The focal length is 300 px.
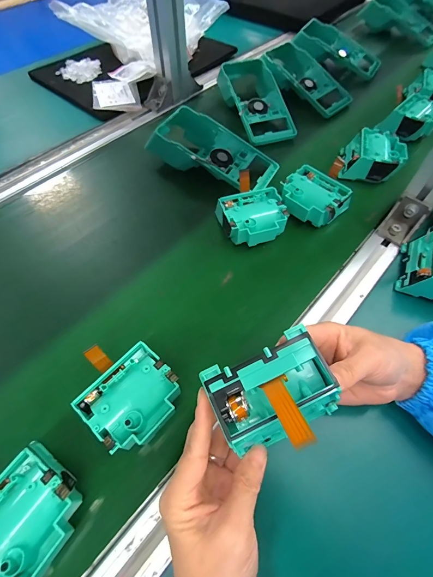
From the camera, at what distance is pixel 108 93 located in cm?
54.1

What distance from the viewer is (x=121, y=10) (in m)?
0.581

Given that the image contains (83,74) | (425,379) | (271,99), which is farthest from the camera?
(83,74)

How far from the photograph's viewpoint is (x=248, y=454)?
202 mm

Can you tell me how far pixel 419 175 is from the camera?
360mm

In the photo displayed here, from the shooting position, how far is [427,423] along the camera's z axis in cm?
25.0

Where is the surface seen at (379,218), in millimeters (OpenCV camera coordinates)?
(220, -94, 408)

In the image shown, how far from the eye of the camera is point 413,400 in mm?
250

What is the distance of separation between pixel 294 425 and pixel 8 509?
0.689 ft

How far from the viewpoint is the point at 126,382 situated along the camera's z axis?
0.825 feet

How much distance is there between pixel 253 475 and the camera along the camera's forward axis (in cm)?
19.6

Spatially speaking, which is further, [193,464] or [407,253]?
[407,253]

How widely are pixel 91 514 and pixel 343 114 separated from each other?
673 millimetres

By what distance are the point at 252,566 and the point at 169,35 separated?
2.083 ft

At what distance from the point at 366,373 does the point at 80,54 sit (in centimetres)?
79.2

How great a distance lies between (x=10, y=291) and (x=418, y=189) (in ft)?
2.547

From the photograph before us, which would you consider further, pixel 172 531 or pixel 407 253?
pixel 407 253

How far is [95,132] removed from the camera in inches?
19.74

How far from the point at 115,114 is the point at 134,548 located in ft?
1.902

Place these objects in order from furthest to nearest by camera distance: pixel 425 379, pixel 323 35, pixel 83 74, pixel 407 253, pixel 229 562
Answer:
pixel 323 35 > pixel 83 74 > pixel 407 253 > pixel 425 379 > pixel 229 562

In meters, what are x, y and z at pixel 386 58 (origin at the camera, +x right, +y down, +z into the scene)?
(0.427, -0.578, 0.761)

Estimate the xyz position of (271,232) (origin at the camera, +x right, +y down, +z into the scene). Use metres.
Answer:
(0.064, -0.066, 0.353)
